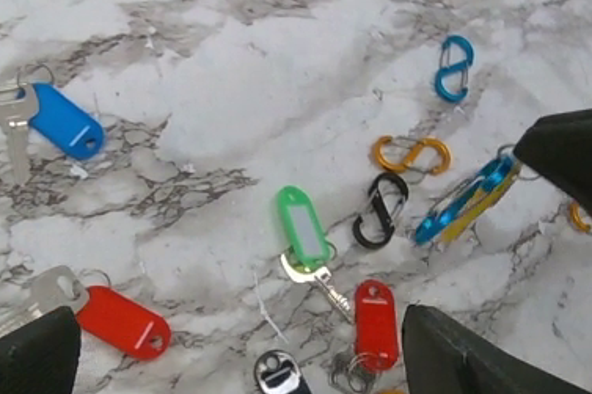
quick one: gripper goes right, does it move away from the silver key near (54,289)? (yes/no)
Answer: Yes.
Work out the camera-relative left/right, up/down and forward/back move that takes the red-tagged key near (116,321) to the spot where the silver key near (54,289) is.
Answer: 2.9 cm left, 1.4 cm up and 0.1 cm forward.
